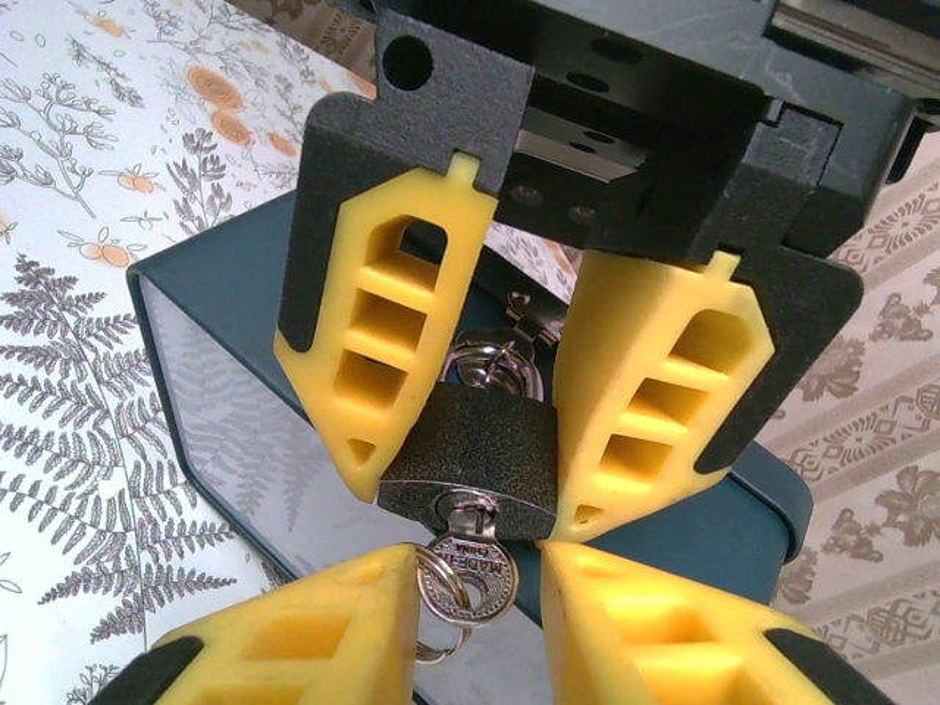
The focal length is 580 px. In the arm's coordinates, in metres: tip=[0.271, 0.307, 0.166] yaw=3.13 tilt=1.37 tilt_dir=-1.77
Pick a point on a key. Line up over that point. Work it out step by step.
Key: pixel (472, 550)
Where the gripper would land: (461, 582)
Gap right in the image ≈ -0.001 m
Gap up in the image ≈ 0.005 m
Image right, in the arm's axes = (cos(yaw), sin(yaw)) = (cos(3.13), sin(3.13)) = (-1.000, 0.012)
Image up, in the arm's axes = (-sin(yaw), cos(yaw)) = (-0.012, -1.000)
Move = gap right × image right + gap up × image up = -0.001 × (-1.000, 0.012) + 0.005 × (-0.012, -1.000) = (0.001, -0.005) m
Target = tip + move = (0.271, 0.307) + (0.001, -0.005) = (0.272, 0.302) m
Distance to move = √(0.001² + (-0.005)²) = 0.005 m
Lined up before moving (within 0.02 m)? 0.005 < 0.02, so yes
